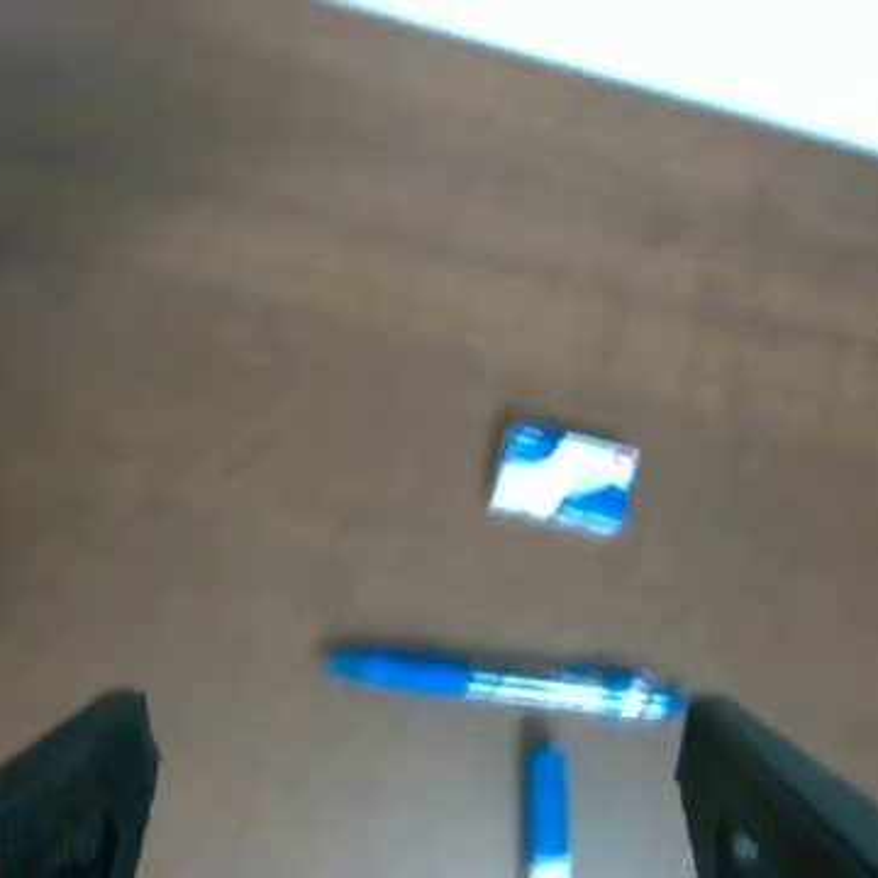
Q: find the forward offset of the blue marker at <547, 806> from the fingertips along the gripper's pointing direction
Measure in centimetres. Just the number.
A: 13.6
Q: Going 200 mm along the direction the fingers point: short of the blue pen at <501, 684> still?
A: no
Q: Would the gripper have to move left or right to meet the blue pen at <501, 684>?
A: right
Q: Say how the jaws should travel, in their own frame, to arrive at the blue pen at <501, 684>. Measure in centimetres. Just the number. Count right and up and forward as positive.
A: 3.0, -14.0, 16.4
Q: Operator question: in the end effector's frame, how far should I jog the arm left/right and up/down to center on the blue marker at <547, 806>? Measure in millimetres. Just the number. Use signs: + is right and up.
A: 46, -172
